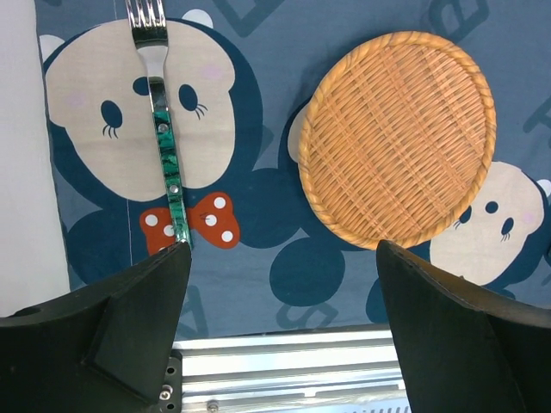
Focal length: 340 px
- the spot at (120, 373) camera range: 0.088 m.
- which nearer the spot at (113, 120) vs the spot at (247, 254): The spot at (113, 120).
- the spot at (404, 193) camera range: 0.302 m.
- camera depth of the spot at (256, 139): 0.269 m.
